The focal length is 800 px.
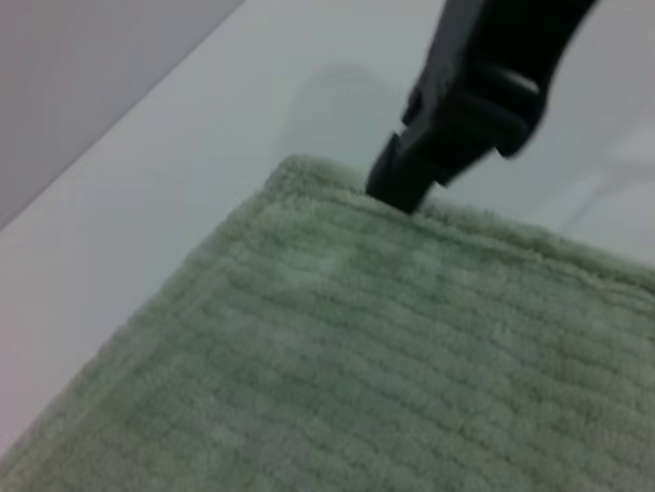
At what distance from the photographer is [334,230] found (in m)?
0.332

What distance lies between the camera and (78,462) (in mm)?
282

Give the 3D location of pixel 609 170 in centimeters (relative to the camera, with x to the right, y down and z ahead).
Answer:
(11.4, -3.1, 33.0)

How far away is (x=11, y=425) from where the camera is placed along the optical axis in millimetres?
303

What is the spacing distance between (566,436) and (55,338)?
20.1 centimetres

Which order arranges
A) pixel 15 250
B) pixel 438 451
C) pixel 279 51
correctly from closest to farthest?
pixel 438 451 → pixel 15 250 → pixel 279 51

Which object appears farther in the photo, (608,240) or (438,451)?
(608,240)

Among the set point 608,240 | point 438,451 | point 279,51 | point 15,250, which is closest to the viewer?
point 438,451

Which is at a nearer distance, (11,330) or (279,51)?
(11,330)

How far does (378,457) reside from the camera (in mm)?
263

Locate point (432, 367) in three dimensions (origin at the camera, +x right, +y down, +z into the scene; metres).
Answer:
(0.037, 0.043, 0.282)

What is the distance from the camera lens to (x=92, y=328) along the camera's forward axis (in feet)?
1.074

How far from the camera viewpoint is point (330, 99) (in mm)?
397

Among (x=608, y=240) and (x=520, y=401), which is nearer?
(x=520, y=401)

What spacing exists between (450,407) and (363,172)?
119 millimetres

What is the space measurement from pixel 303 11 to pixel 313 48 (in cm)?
3.8

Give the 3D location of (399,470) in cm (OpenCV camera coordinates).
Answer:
(2.3, 7.2, 25.9)

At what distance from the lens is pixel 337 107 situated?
0.392m

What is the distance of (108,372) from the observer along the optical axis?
0.307m

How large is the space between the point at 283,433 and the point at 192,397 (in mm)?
39

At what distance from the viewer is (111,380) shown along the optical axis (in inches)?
11.95

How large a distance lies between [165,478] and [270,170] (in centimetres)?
15.4

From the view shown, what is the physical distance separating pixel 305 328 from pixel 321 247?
40 mm
